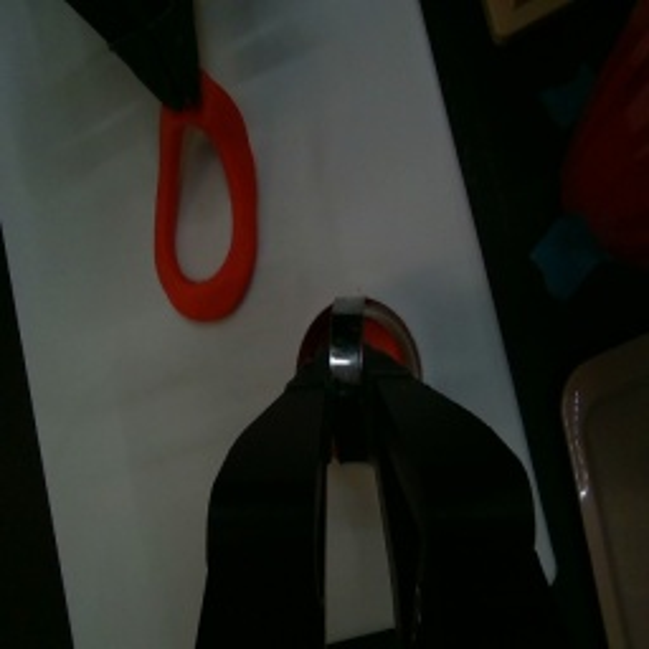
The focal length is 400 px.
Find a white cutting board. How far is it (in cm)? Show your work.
Pixel: (138, 406)
Edge pixels: (24, 336), (481, 257)
Span in the image = √((481 - 24)² + (336 - 257)²) = 464 px
Actual span ≈ 24.6 cm
Depth = focal length · actual span / span in the image = 400 · 24.6 / 464 = 21.2 cm
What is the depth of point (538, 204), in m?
0.176
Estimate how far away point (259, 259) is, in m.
0.198
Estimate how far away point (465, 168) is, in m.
0.181
